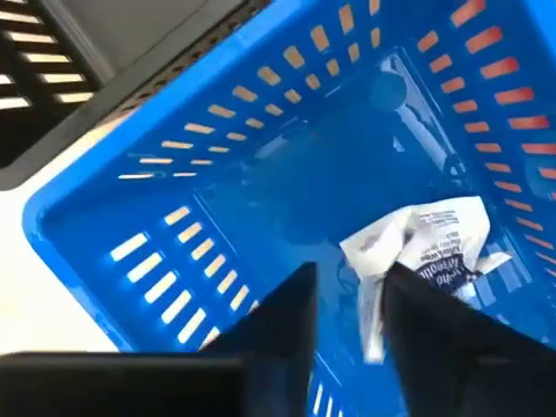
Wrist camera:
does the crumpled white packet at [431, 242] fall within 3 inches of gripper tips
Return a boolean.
True
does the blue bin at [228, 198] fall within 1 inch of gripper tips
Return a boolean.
False
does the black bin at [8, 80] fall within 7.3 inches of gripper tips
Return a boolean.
True
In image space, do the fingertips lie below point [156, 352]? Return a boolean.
False
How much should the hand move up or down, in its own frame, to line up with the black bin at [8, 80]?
2.1 inches up
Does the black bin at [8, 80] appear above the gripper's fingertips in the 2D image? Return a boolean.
True
